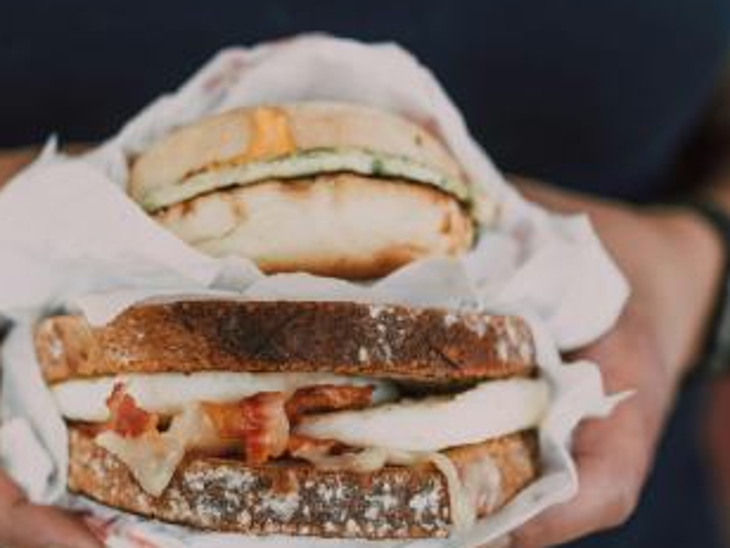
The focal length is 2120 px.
A ruler laid along the sandwich @ (299,413) would read about 0.131 m.
The overall length of the sandwich bottom bun @ (311,489) works out to 0.120 m.
Measured from the camera, the sandwich bottom bun @ (311,489) is 0.569 m away.
The camera is separated from the sandwich @ (299,413) by 0.592 m.
